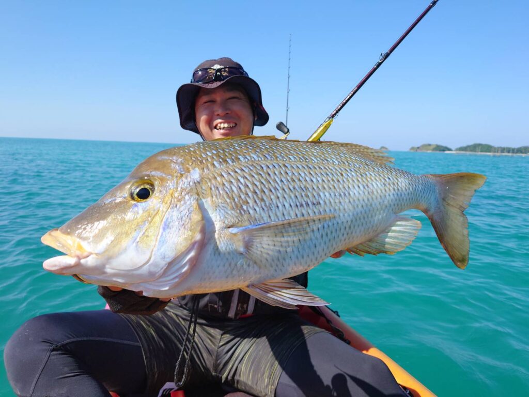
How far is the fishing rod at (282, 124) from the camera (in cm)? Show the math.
Edge pixels: (289, 36), (286, 138)
True size ≈ 29.1 cm
Size in the image = √((289 - 286)² + (138 - 36)²) = 102 px
Focal length ≈ 360 px
Depth = focal length · true size / size in the image = 360 · 29.1 / 102 = 102.7 cm
